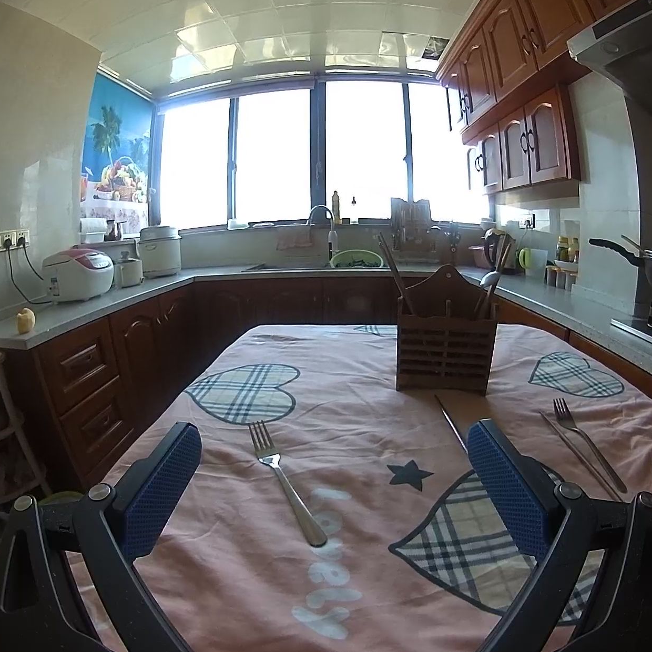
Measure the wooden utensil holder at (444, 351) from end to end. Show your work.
Real size ~ 19.5 cm
Edge pixels: (443, 388), (450, 265)
Size in pixels = sqrt((450 - 443)**2 + (388 - 265)**2) = 123 px
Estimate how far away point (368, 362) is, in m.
0.60
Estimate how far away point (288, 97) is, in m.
2.00
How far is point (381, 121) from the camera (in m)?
2.08
